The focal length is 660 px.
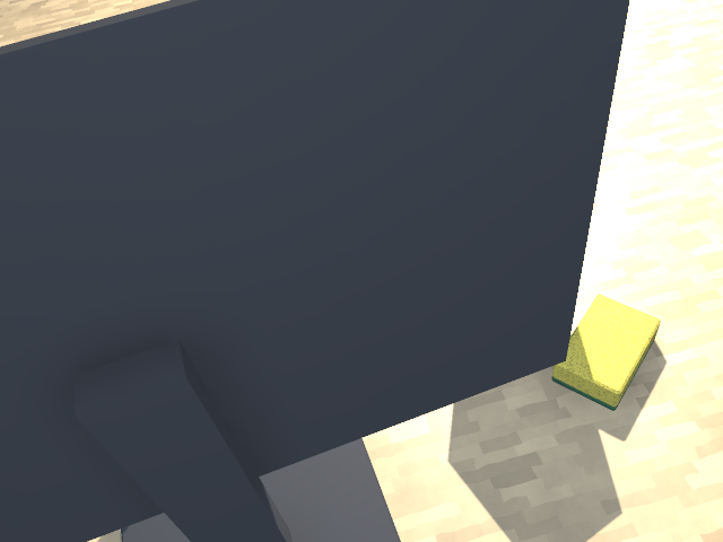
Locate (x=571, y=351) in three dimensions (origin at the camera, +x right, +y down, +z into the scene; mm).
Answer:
(191, 73, 596)

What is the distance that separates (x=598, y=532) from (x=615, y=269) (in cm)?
28.2

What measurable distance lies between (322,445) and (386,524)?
0.12 m

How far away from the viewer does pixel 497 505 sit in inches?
21.45

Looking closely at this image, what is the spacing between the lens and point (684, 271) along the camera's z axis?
0.68 metres

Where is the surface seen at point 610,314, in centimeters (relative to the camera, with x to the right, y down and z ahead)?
(23.5, 4.1, 61.7)

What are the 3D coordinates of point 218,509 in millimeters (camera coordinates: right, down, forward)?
(-93, 156, 432)

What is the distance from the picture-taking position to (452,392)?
478 millimetres

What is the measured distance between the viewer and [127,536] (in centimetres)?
56.0

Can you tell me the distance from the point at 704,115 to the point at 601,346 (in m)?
0.42

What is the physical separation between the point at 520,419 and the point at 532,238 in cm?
26.2

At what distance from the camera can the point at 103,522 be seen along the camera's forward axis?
447mm

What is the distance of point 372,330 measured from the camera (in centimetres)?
39.5

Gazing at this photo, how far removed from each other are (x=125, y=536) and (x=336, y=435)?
23.0 cm

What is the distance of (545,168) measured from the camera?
34.6 centimetres

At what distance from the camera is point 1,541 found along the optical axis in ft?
1.39

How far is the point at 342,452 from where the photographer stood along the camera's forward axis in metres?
0.58

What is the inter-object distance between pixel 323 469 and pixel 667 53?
30.10 inches
